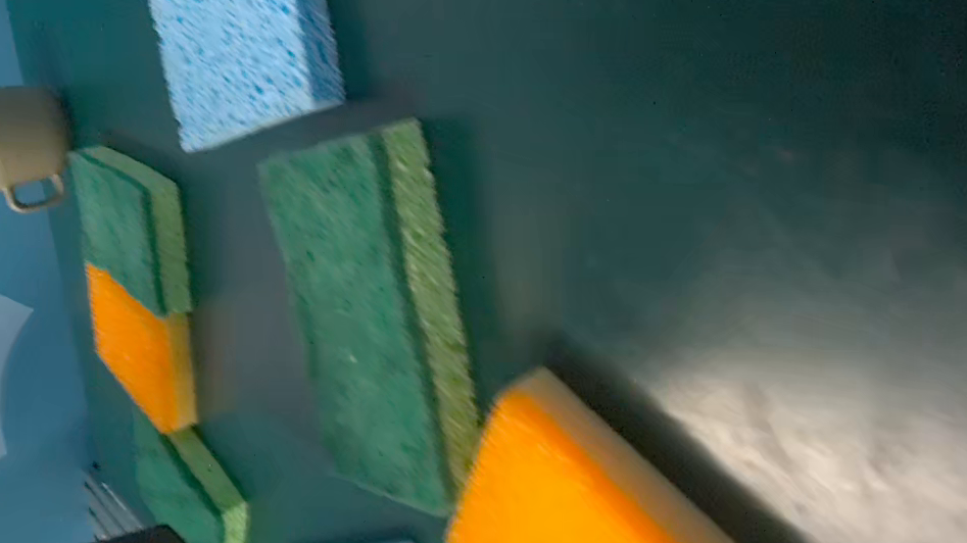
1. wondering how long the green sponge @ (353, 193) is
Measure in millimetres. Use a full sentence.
The longest visible dimension of the green sponge @ (353, 193) is 113mm.
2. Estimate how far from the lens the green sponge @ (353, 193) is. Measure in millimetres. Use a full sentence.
The green sponge @ (353, 193) lies at roughly 211mm from the camera.
